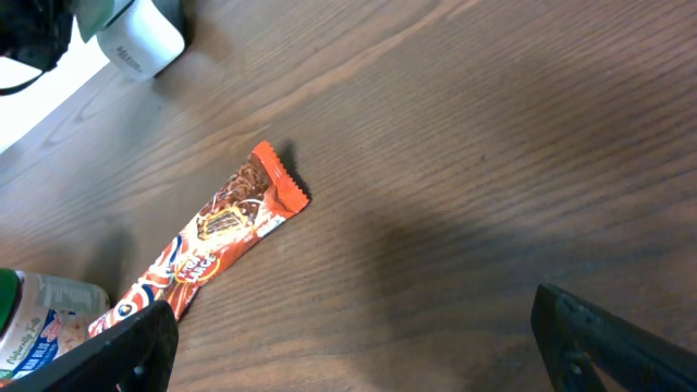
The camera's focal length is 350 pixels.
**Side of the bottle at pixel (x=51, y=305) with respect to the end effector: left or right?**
left

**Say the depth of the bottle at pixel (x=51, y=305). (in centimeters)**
23.5

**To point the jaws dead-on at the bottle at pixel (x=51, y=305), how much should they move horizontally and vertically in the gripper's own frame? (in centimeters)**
left: 19.8 and down: 9.4

